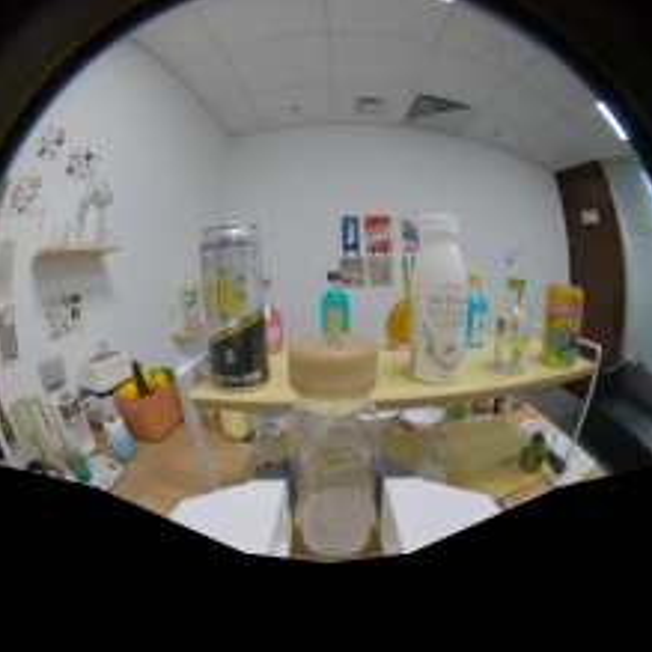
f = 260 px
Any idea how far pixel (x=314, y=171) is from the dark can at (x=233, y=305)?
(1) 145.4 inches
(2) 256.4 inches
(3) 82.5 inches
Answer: (3) 82.5 inches
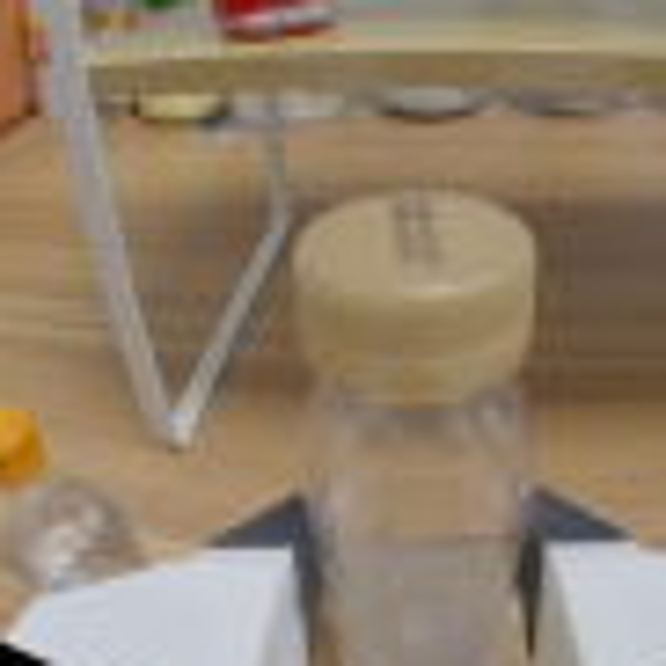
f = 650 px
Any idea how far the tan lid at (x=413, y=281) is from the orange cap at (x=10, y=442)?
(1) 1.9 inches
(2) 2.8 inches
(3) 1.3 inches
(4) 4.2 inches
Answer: (4) 4.2 inches
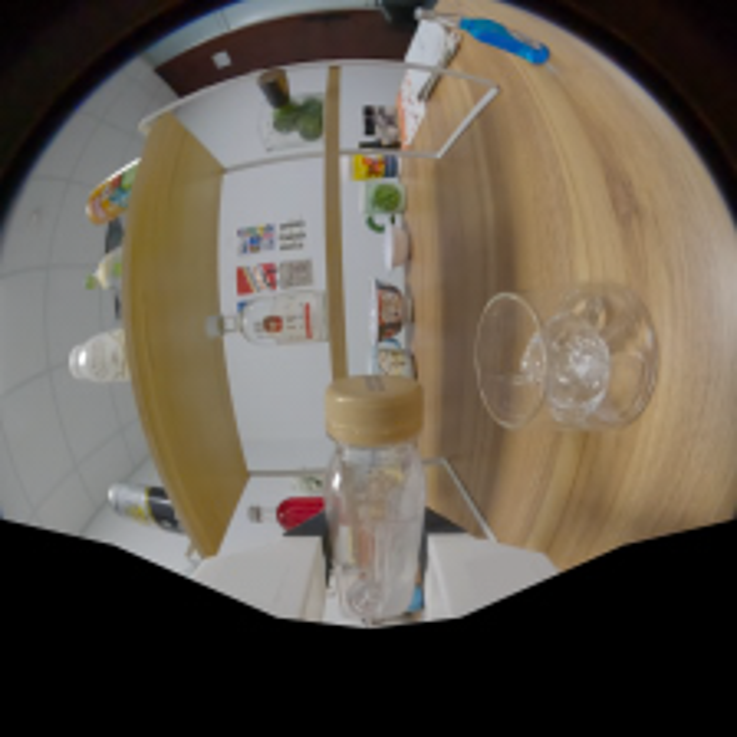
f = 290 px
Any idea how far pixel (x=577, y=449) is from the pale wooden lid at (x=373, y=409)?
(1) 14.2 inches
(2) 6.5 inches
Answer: (2) 6.5 inches
